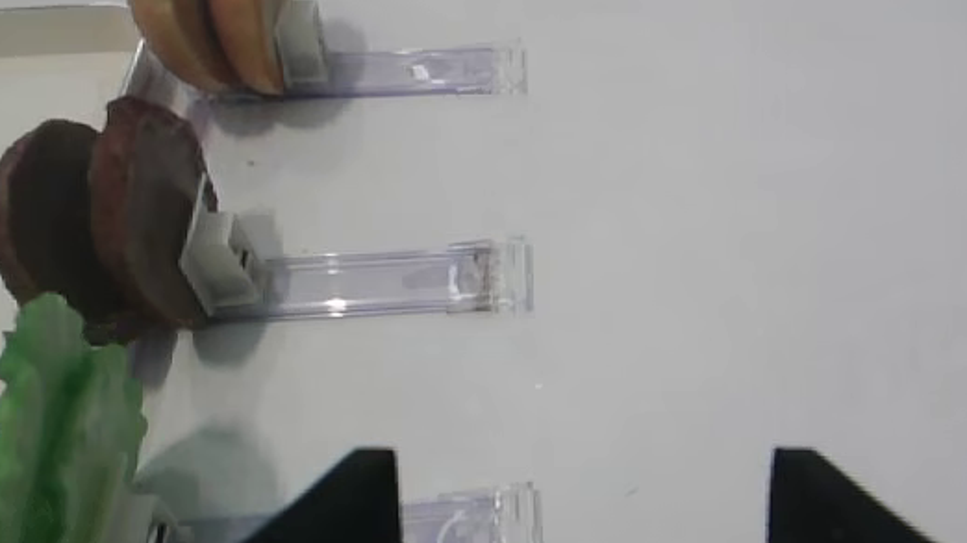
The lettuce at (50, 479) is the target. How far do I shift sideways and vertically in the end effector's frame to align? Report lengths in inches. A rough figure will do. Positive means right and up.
-5, -2
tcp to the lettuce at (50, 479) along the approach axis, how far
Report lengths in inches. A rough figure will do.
4
